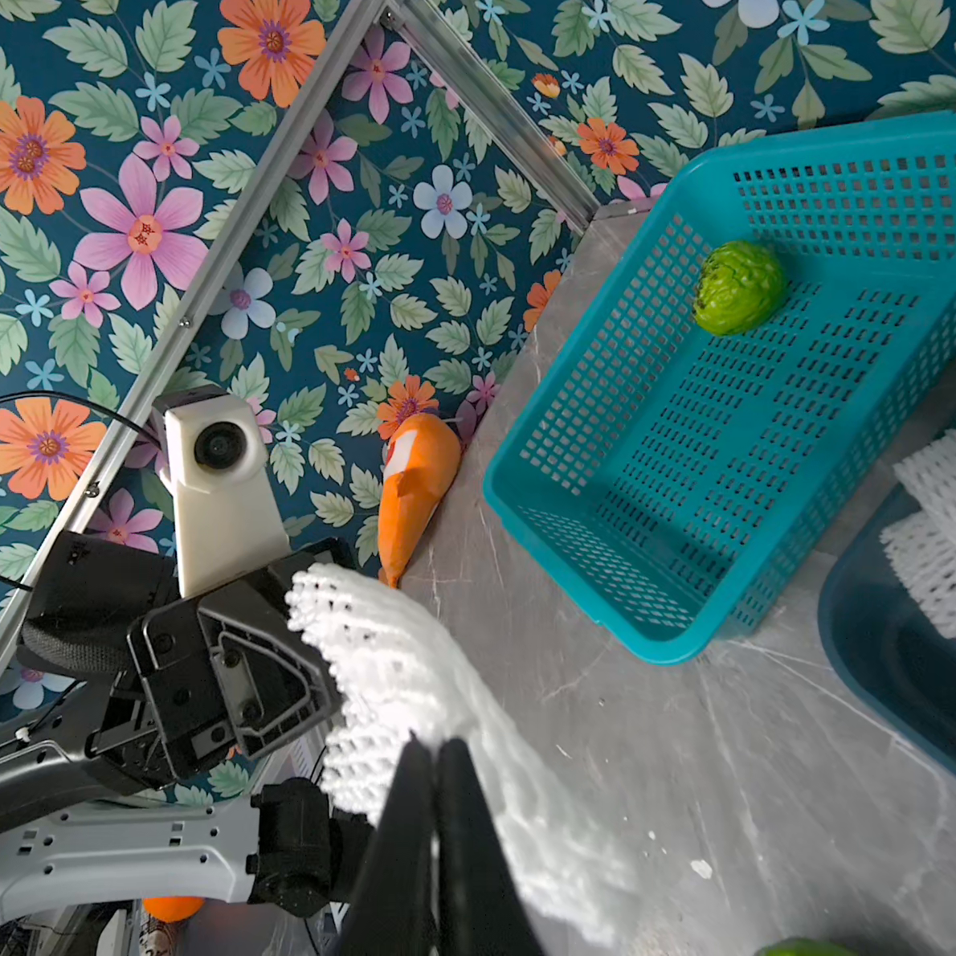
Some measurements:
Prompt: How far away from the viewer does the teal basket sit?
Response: 0.488 m.

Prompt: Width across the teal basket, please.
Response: 0.252 m.

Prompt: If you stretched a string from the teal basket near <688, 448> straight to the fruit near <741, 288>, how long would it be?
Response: 0.132 m.

